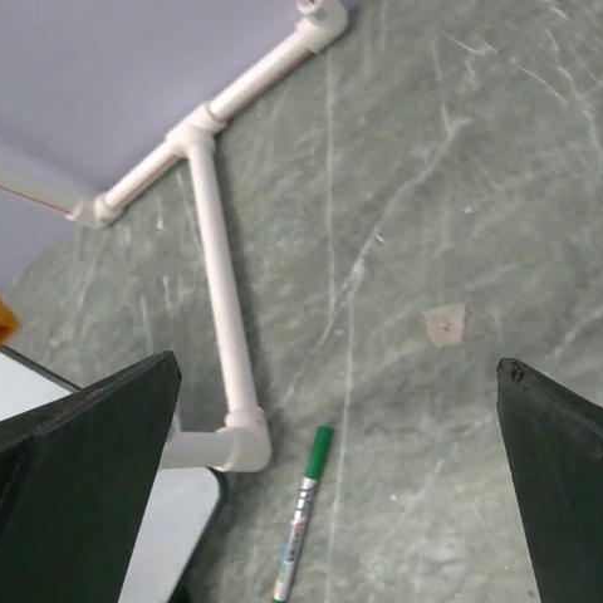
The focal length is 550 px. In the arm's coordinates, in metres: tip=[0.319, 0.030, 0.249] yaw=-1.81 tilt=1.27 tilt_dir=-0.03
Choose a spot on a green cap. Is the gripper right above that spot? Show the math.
Green cap: at (323, 436)
Going straight down, the gripper lands at: (563, 434)
Gap right in the image ~ -0.179 m
Gap up in the image ~ 0.008 m
Image right, in the arm's axes = (cos(yaw), sin(yaw)) = (cos(-1.81), sin(-1.81)) = (-0.237, -0.972)
Image up, in the arm's axes = (-sin(yaw), cos(yaw)) = (0.972, -0.237)
Move = gap right * image right + gap up * image up = -0.179 * (-0.237, -0.972) + 0.008 * (0.972, -0.237) = (0.050, 0.172) m
Goal = tip + move = (0.319, 0.030) + (0.050, 0.172) = (0.369, 0.202) m
Distance to move = sqrt(0.050**2 + 0.172**2) = 0.179 m
Lined up (within 0.02 m)? 0.179 >= 0.02, so no
